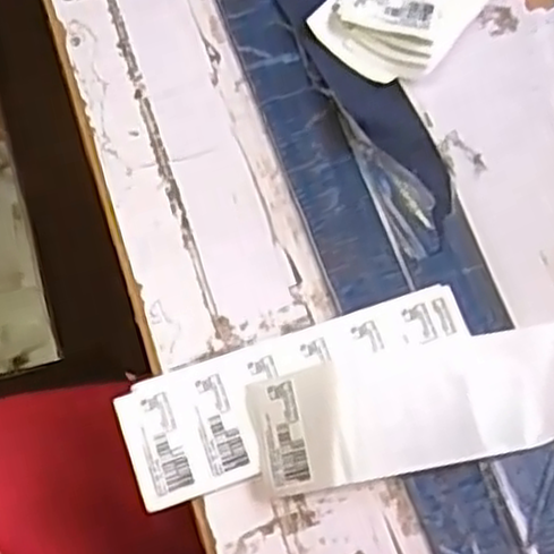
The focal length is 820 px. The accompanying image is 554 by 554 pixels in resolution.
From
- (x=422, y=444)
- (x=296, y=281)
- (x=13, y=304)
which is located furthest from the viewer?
(x=13, y=304)

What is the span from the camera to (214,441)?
0.366m

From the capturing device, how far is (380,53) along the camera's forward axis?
1.416ft

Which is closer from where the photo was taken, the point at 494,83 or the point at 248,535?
the point at 248,535

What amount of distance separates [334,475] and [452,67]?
8.64 inches

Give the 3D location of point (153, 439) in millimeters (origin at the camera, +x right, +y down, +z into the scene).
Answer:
(-55, 72, 365)

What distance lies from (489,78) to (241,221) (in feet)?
0.501

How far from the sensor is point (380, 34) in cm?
43.4

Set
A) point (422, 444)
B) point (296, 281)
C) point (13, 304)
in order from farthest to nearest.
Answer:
point (13, 304), point (296, 281), point (422, 444)

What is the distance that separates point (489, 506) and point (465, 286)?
0.328ft

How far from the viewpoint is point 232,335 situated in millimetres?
389

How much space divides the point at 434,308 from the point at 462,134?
0.317 ft

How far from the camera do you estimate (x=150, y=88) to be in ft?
1.425

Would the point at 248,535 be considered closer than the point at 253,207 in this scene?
Yes

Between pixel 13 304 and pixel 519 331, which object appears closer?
pixel 519 331

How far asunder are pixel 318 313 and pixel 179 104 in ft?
0.441

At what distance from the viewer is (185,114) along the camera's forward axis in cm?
42.7

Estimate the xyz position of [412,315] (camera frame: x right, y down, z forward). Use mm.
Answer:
(63, 18, 388)

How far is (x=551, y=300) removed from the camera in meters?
0.400

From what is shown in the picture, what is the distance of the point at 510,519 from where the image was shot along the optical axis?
367mm

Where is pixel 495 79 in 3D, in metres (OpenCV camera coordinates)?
(0.115, -0.104, 0.434)

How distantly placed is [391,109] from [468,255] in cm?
8.8

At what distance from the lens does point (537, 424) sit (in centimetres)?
37.2
